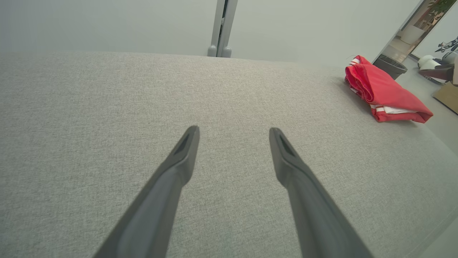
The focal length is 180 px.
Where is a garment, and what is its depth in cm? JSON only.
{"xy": [384, 91], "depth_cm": 39.1}
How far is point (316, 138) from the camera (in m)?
0.29
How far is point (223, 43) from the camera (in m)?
0.78
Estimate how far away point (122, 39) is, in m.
0.64
